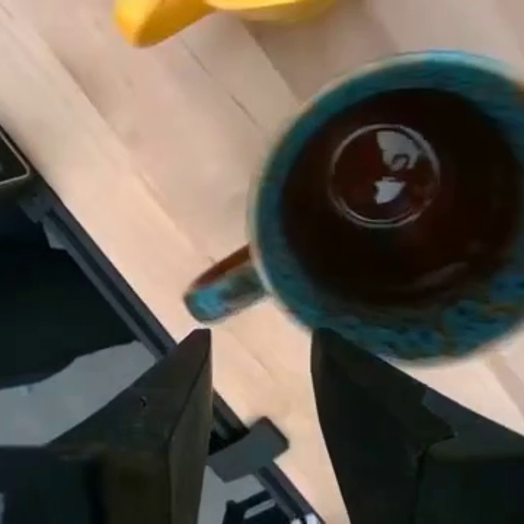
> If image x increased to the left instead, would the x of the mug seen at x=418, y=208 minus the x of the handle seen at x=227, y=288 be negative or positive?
negative
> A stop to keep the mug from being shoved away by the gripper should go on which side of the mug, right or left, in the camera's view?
right
